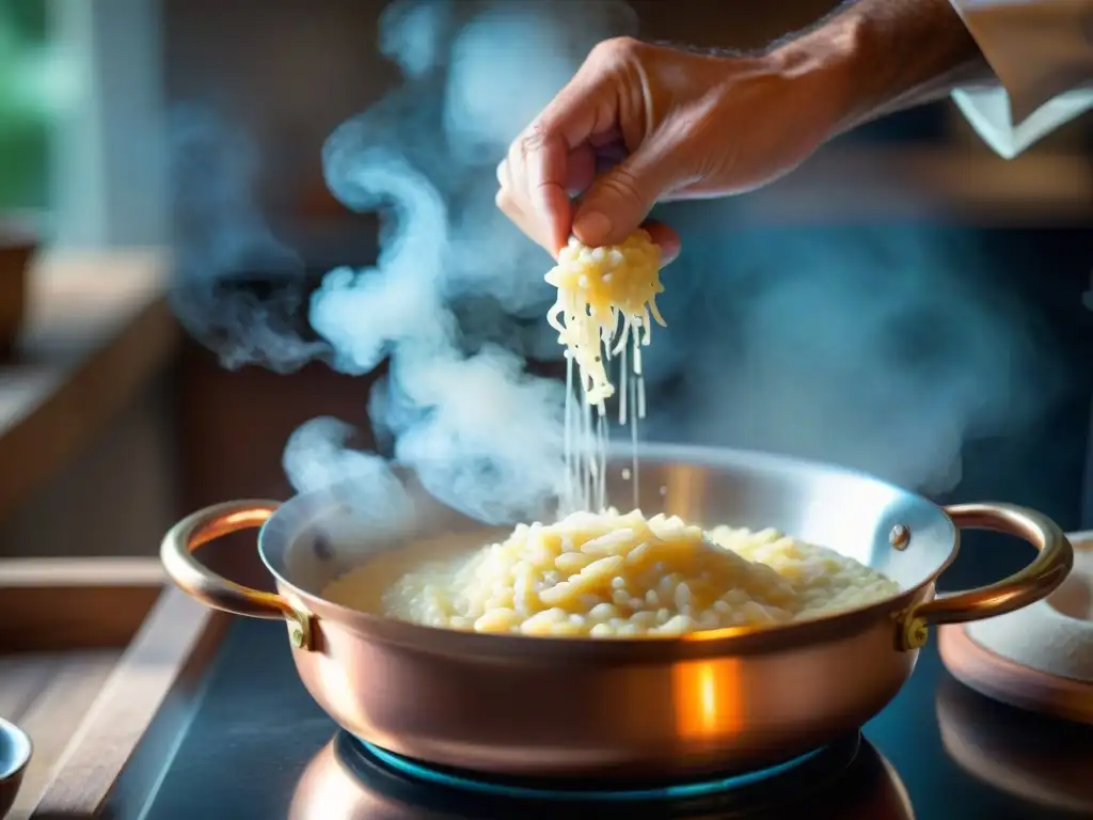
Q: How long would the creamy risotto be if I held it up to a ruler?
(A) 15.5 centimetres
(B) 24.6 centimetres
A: B
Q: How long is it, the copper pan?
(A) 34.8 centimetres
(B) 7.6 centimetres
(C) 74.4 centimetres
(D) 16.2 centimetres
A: A
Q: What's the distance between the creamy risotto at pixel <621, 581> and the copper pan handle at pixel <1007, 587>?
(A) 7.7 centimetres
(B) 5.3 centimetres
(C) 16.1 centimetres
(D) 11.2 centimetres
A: C
